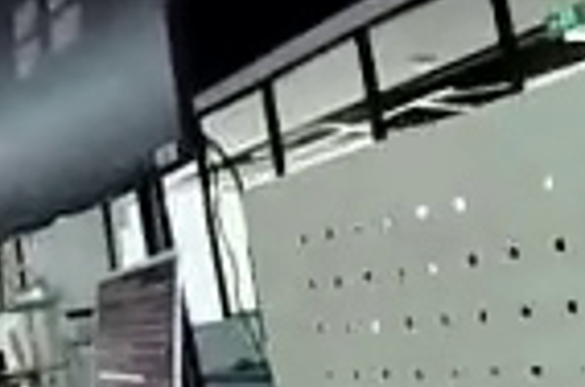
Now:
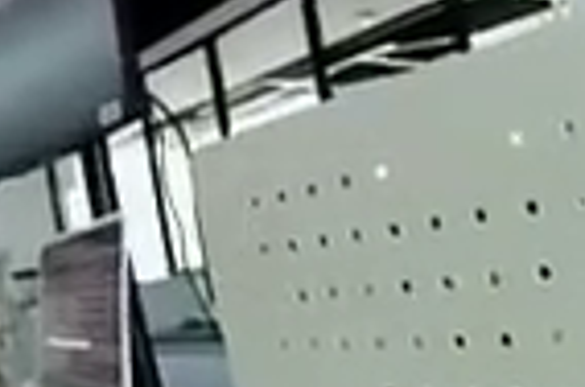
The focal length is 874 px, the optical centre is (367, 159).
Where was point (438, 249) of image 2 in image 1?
[474, 284]
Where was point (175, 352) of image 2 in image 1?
out of view
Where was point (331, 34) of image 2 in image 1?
[387, 79]
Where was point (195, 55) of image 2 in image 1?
[252, 98]
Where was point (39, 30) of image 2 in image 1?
[97, 72]
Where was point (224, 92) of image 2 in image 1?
[280, 135]
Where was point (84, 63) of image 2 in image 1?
[141, 105]
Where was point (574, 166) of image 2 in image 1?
out of view
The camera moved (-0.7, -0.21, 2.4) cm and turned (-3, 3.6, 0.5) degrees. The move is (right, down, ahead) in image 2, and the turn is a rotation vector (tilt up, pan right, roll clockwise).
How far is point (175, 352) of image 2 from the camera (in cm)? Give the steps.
Same point in image 1: out of view, so can't triangulate
Estimated depth: about 308.4 cm
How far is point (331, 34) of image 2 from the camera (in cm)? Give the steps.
Same point in image 1: (387, 79)
Lens distortion: small
Without the rotation = (387, 79) rotated by (3, -3.6, -0.5) degrees = (331, 33)
Disparity in y = 33 - 34 = -1 px, too small to triangulate
Estimated depth: about 477.1 cm
